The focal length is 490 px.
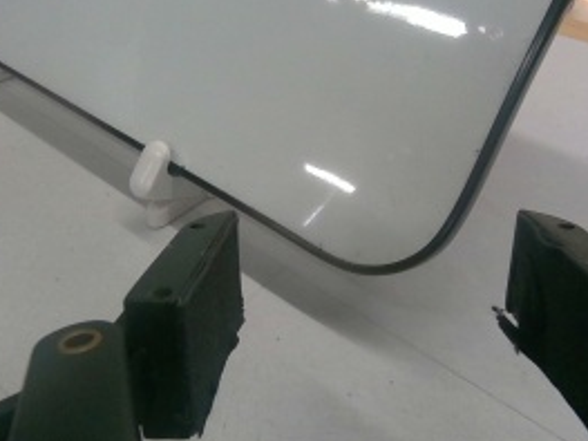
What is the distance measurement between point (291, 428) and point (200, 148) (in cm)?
10.3

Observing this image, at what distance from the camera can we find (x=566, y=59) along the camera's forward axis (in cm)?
31.6

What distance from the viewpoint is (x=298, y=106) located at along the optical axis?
6.47 inches

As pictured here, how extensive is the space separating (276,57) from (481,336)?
0.121 metres

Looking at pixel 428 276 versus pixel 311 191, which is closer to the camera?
pixel 311 191

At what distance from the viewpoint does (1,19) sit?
0.255 meters

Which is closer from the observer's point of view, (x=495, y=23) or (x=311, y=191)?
(x=495, y=23)

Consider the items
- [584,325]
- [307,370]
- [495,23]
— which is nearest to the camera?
[584,325]

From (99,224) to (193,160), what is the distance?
54mm

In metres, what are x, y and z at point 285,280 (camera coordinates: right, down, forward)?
(-0.003, 0.023, 0.183)

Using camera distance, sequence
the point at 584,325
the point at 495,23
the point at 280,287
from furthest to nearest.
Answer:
the point at 280,287 → the point at 495,23 → the point at 584,325

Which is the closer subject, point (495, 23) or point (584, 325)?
point (584, 325)

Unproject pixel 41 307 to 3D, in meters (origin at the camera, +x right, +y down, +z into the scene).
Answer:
(-0.088, 0.031, 0.177)

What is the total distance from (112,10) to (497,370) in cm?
20.8

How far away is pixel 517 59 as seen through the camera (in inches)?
5.13

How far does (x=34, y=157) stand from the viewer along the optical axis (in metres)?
0.242

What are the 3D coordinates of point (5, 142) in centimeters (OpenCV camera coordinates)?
(-14.2, -3.9, 25.1)

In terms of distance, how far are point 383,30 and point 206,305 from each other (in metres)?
0.111

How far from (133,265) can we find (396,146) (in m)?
0.110

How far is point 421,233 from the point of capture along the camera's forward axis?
0.142 m

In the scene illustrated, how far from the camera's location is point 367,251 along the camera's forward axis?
0.494 ft

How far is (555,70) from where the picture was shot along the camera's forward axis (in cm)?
30.5

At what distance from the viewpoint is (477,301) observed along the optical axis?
0.175m
